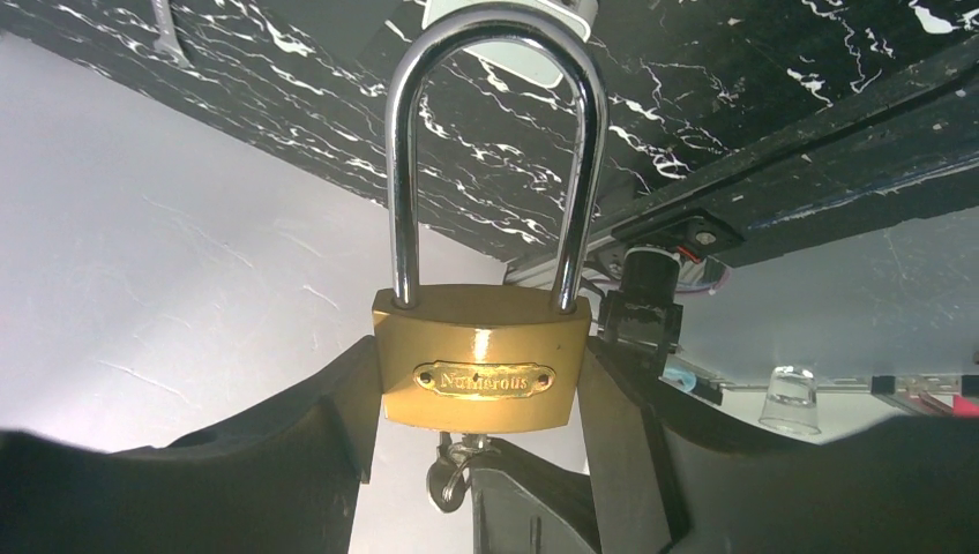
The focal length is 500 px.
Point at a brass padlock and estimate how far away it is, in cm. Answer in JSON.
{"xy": [480, 343], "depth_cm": 13.0}
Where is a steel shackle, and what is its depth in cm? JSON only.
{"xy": [433, 49], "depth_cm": 9.9}
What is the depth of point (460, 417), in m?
0.146
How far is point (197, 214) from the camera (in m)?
0.679
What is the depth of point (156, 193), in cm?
66.3
